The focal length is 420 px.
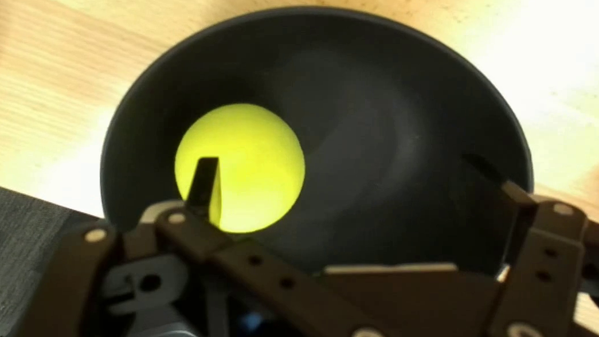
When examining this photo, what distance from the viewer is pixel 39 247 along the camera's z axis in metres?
1.510

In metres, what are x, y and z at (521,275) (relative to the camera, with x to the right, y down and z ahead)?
(0.043, 0.021, 0.086)

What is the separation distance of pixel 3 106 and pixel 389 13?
0.677ft

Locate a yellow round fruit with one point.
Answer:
(255, 141)

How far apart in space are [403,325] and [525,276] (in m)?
0.027

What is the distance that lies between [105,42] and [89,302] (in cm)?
15.7

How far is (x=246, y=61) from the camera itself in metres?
0.181

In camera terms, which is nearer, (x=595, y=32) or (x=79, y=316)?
(x=79, y=316)

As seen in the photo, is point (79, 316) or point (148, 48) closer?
point (79, 316)

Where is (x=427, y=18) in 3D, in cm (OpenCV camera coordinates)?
(5.7, -6.8, 19.2)

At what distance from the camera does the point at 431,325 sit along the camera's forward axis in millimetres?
81

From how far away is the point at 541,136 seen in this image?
0.733ft

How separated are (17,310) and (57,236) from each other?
51.3 cm

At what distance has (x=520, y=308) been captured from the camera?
0.254 ft

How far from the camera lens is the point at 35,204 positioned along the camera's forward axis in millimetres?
1397

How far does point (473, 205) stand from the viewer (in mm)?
152

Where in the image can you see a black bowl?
(365, 95)

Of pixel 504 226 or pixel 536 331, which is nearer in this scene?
pixel 536 331

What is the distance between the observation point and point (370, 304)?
0.086 meters
